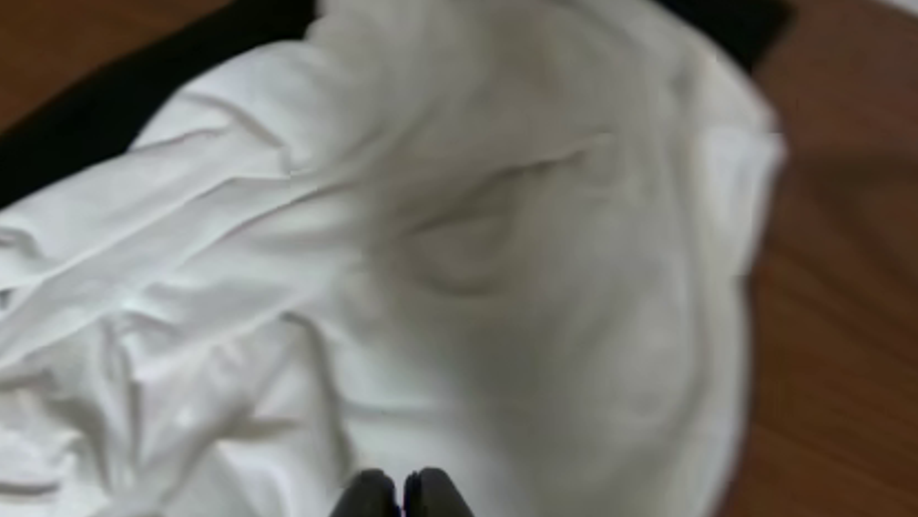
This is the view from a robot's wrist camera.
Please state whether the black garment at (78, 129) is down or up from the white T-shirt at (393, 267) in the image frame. up
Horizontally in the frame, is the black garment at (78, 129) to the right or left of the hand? left
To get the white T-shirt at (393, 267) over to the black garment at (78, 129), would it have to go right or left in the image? left
